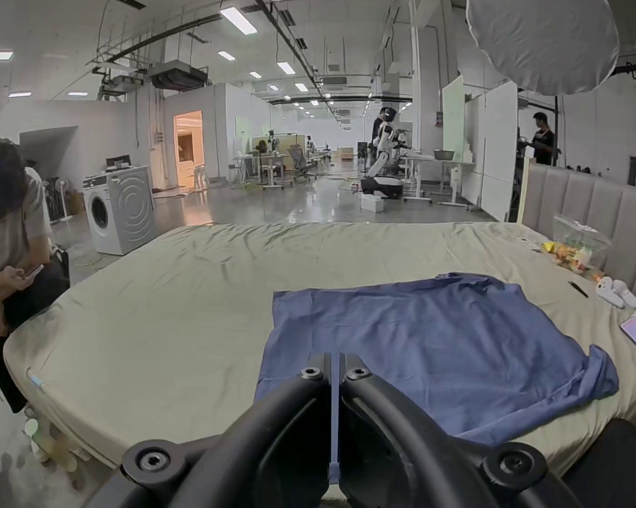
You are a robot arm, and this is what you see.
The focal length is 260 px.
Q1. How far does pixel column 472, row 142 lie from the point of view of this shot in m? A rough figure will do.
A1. Pixel column 472, row 142 lies at roughly 3.3 meters from the camera.

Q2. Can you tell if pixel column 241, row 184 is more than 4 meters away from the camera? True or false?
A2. True.

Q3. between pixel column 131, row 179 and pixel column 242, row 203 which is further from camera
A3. Between pixel column 131, row 179 and pixel column 242, row 203, the greater distance from the camera belongs to pixel column 242, row 203.

